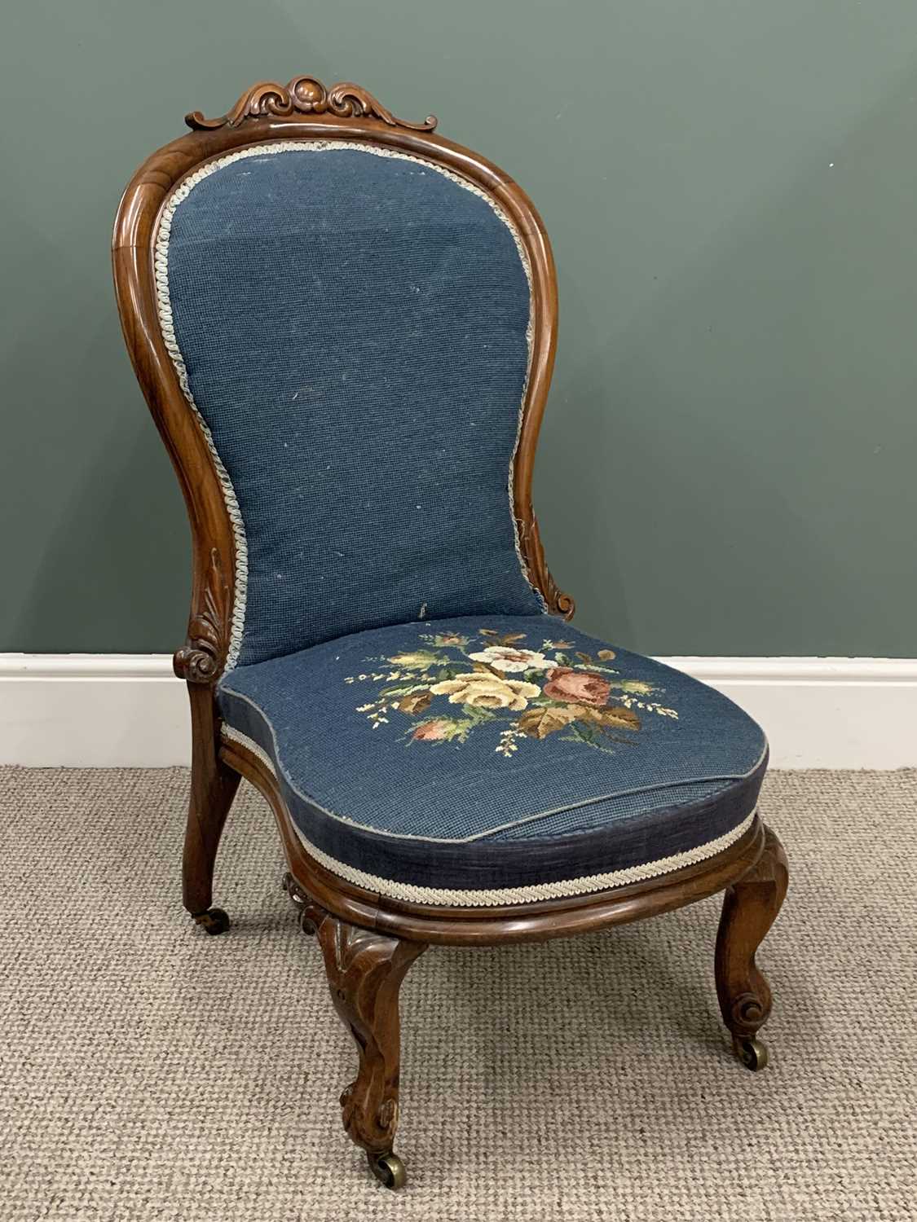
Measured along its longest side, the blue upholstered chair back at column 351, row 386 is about 0.51 m.
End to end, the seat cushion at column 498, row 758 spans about 0.49 m.
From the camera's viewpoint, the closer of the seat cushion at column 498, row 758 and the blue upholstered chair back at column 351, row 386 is the seat cushion.
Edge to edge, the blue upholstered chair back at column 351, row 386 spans 0.35 m.
